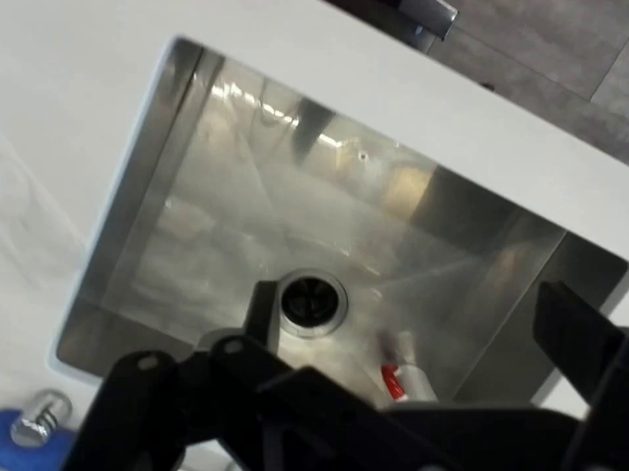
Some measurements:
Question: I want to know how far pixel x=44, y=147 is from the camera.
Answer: Around 49.9 cm.

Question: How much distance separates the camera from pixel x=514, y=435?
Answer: Around 8.8 cm.

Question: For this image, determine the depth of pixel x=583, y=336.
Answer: Around 13.0 cm.

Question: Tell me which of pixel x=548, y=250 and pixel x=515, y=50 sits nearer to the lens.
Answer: Pixel x=548, y=250.

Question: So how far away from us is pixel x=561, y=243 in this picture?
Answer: Around 68.1 cm.

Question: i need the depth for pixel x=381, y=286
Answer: Around 71.7 cm.

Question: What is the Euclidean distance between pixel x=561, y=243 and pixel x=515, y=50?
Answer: Around 81.3 cm.

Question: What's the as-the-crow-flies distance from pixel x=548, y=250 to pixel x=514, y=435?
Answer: Around 67.8 cm.

